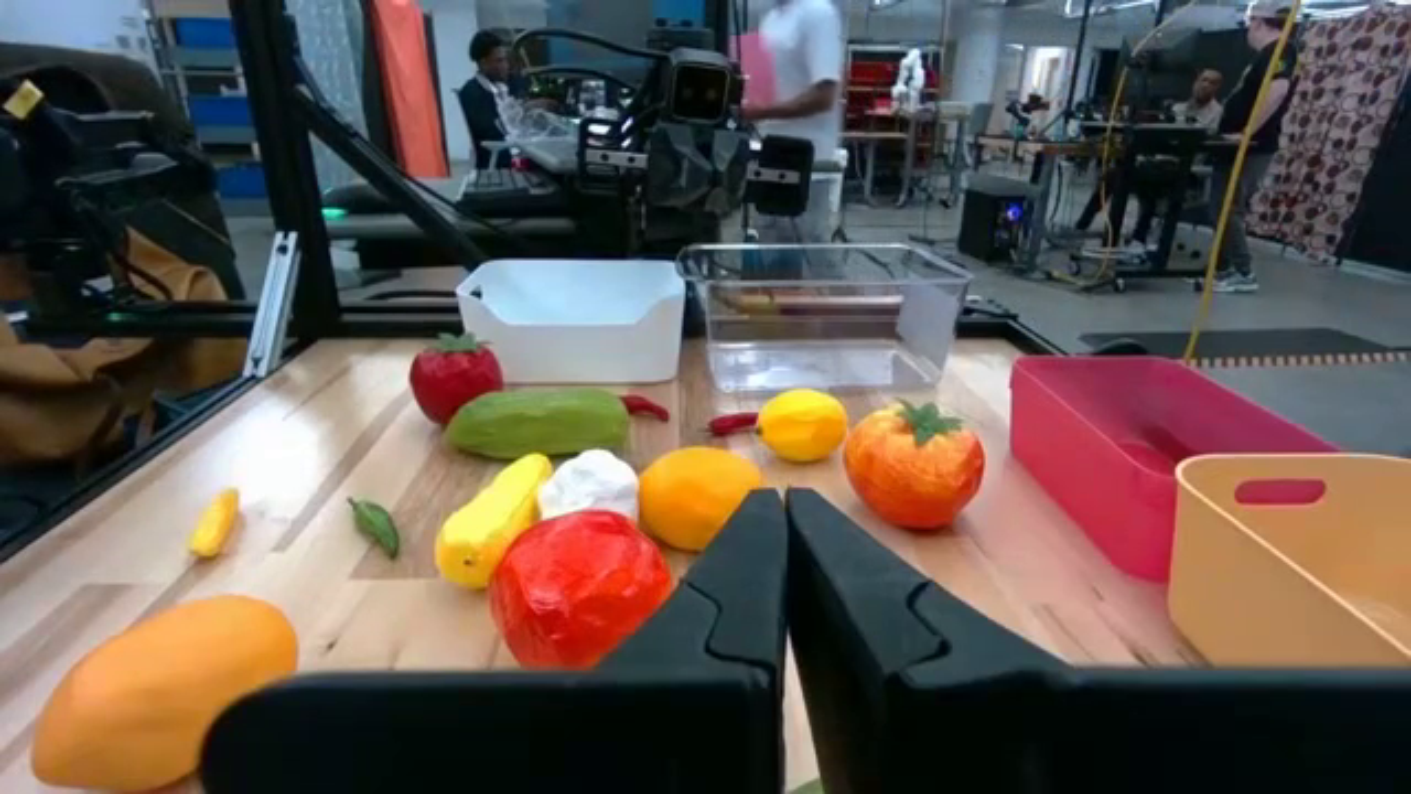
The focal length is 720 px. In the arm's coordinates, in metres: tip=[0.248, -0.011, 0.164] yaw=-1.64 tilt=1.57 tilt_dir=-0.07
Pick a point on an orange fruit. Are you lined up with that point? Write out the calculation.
Orange fruit: pixel (697, 484)
Going straight down, the gripper lands: below the image
Gap right in the image ≈ -0.018 m
Gap up in the image ≈ 0.248 m
Image right, in the arm's axes = (cos(yaw), sin(yaw)) = (cos(-1.64), sin(-1.64)) = (-0.069, -0.998)
Image up, in the arm's axes = (-sin(yaw), cos(yaw)) = (0.998, -0.069)
Move = gap right * image right + gap up * image up = -0.018 * (-0.069, -0.998) + 0.248 * (0.998, -0.069) = (0.249, 0.001) m
New position = tip + move = (0.248, -0.011) + (0.249, 0.001) = (0.497, -0.010) m
Length of the move = sqrt(0.249^2 + 0.001^2) = 0.249 m
Lined up (within 0.02 m)? 0.249 >= 0.02, so no
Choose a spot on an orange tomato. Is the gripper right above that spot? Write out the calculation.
Orange tomato: pixel (913, 455)
Going straight down, the gripper lands: below the image
Gap right in the image ≈ 0.103 m
Gap up in the image ≈ 0.270 m
Image right, in the arm's axes = (cos(yaw), sin(yaw)) = (cos(-1.64), sin(-1.64)) = (-0.069, -0.998)
Image up, in the arm's axes = (-sin(yaw), cos(yaw)) = (0.998, -0.069)
Move = gap right * image right + gap up * image up = 0.103 * (-0.069, -0.998) + 0.270 * (0.998, -0.069) = (0.262, -0.121) m
New position = tip + move = (0.248, -0.011) + (0.262, -0.121) = (0.510, -0.132) m
Length of the move = sqrt(0.262^2 + (-0.121)^2) = 0.289 m
Lined up (within 0.02 m)? 0.289 >= 0.02, so no
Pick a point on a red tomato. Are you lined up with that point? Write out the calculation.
Red tomato: pixel (457, 373)
Going straight down, the gripper lands: below the image
Gap right in the image ≈ -0.194 m
Gap up in the image ≈ 0.385 m
Image right, in the arm's axes = (cos(yaw), sin(yaw)) = (cos(-1.64), sin(-1.64)) = (-0.069, -0.998)
Image up, in the arm's axes = (-sin(yaw), cos(yaw)) = (0.998, -0.069)
Move = gap right * image right + gap up * image up = -0.194 * (-0.069, -0.998) + 0.385 * (0.998, -0.069) = (0.398, 0.167) m
New position = tip + move = (0.248, -0.011) + (0.398, 0.167) = (0.646, 0.156) m
Length of the move = sqrt(0.398^2 + 0.167^2) = 0.432 m
Lined up (within 0.02 m)? 0.432 >= 0.02, so no
